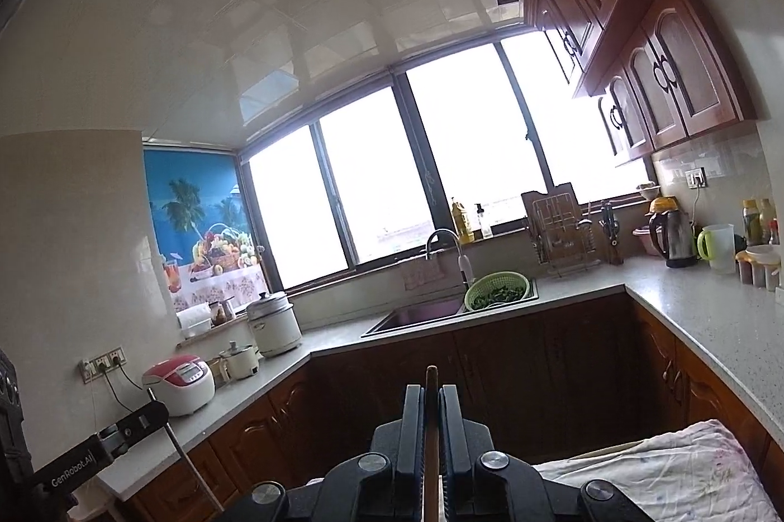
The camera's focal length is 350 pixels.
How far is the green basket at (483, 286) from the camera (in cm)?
164.8
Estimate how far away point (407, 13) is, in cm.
125.0
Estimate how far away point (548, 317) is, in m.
1.253
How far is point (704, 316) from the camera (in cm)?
65.7
